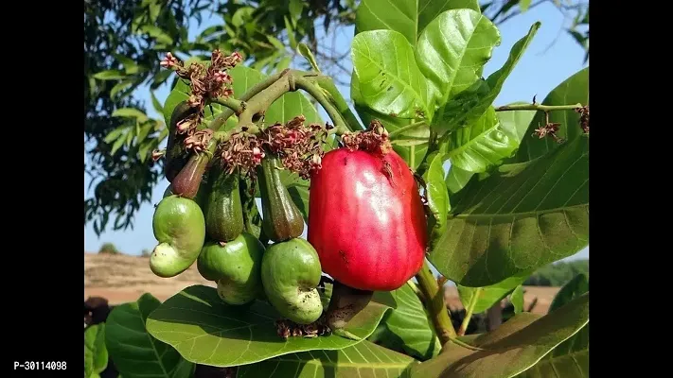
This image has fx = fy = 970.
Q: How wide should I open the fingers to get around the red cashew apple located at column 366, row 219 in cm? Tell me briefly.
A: It's about 5.8 cm across.
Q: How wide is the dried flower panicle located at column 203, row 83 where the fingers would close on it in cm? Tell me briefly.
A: It measures about 3.7 cm.
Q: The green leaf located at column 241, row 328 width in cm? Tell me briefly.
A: 8.1 cm, roughly.
